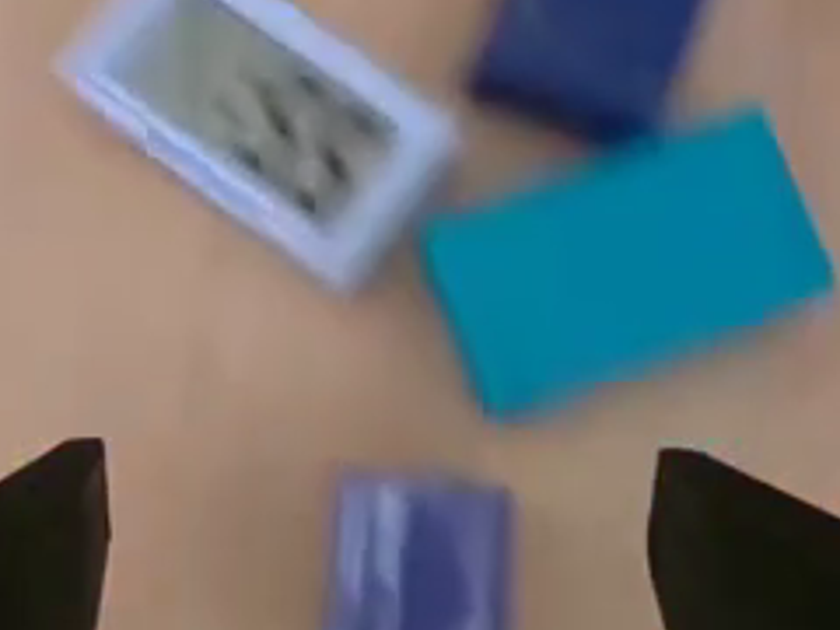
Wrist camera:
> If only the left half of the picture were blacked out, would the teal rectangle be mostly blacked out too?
No
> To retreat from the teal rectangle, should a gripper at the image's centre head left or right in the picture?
Left
